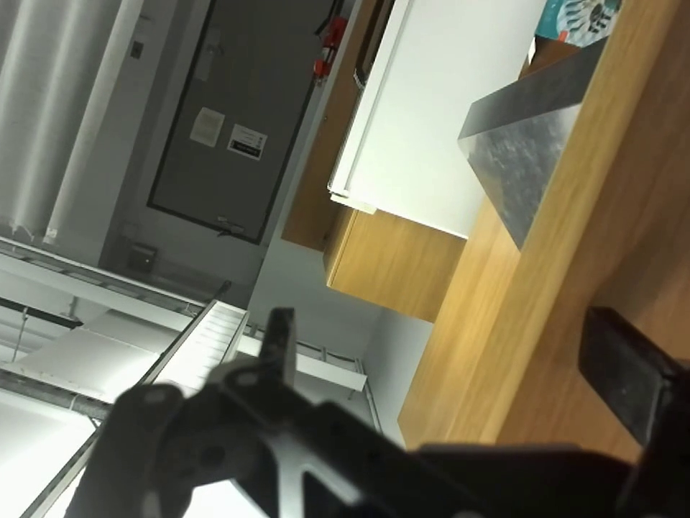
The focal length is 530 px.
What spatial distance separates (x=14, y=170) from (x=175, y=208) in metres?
1.952

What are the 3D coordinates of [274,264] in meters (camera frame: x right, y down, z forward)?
(-0.547, 0.041, 4.044)

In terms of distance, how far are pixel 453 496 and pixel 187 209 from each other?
4912 mm

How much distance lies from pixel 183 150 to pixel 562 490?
500.6 centimetres

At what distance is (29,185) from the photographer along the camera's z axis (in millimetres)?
2796

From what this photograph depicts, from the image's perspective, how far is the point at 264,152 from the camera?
4.752 metres

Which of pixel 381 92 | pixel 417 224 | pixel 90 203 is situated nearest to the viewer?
pixel 381 92

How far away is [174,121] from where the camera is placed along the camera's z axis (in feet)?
15.544

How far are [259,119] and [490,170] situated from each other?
4010 millimetres

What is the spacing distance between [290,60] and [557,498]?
16.544 ft

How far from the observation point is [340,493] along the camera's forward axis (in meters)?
0.082

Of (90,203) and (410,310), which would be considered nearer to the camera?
(410,310)

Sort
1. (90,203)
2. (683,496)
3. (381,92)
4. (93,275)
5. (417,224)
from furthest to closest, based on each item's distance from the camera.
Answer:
(90,203) > (93,275) > (417,224) > (381,92) > (683,496)

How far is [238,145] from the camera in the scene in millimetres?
4756

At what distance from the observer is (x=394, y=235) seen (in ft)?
8.392

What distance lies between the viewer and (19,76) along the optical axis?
9.083 ft

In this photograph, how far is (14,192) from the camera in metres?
2.813

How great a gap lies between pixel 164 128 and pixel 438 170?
372.4 centimetres

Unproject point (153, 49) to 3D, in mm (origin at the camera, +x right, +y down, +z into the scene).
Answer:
(-1658, -1814, 4521)

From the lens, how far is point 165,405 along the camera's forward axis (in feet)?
0.342

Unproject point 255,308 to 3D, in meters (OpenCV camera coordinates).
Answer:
(-0.684, 0.376, 4.001)

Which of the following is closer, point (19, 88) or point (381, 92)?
point (381, 92)

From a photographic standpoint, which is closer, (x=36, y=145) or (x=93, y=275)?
(x=36, y=145)
